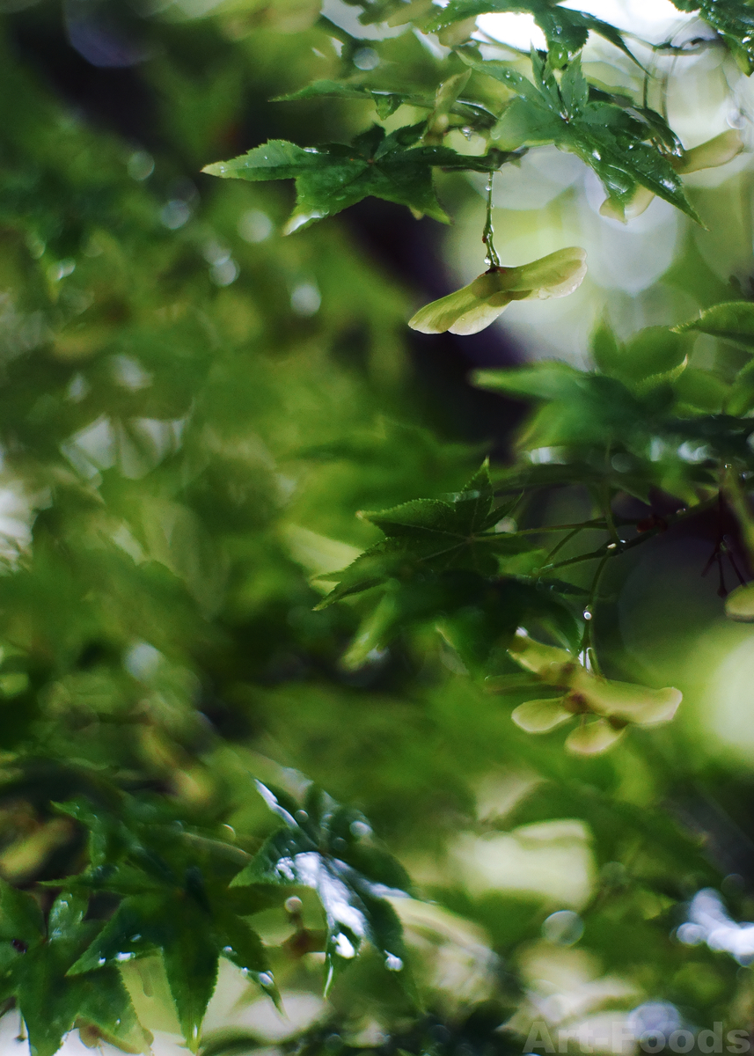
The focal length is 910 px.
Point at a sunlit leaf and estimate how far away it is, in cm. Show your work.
Position in the image: (335, 876)
Edge pixels: (261, 783), (406, 978)
Apparent size = √((406 − 261)² + (978 − 783)²) = 243 px
True size ≈ 4.7 cm
Depth = focal length × true size ÷ apparent size = 910 × 4.7 ÷ 243 = 17.6 cm
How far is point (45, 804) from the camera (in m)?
0.199
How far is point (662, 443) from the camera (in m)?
0.130
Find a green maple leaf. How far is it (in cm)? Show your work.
Position in the image: (355, 172)
Edge pixels: (203, 170), (509, 155)
Apparent size = √((509 − 203)² + (170 − 155)²) = 306 px
True size ≈ 5.0 cm
Depth = focal length × true size ÷ apparent size = 910 × 5.0 ÷ 306 = 14.9 cm
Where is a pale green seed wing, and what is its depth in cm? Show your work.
Position in the image: (631, 700)
Edge pixels: (574, 687), (677, 708)
Apparent size = √((677 − 574)² + (708 − 687)²) = 105 px
True size ≈ 1.7 cm
Depth = focal length × true size ÷ apparent size = 910 × 1.7 ÷ 105 = 14.7 cm
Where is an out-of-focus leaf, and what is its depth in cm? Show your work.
Position in the image: (584, 133)
Edge pixels: (465, 59), (696, 216)
Apparent size = √((696 − 465)² + (216 − 59)²) = 279 px
True size ≈ 4.3 cm
Depth = focal length × true size ÷ apparent size = 910 × 4.3 ÷ 279 = 14.0 cm
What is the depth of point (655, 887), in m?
0.243
